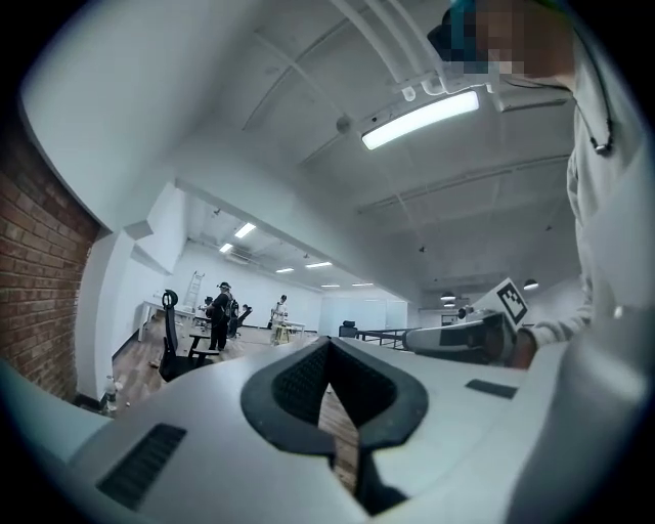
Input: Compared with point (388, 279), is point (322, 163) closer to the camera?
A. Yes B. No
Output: A
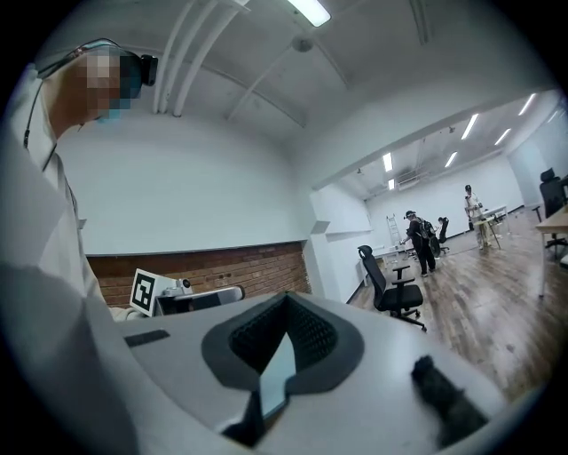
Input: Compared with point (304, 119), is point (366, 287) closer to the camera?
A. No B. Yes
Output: A
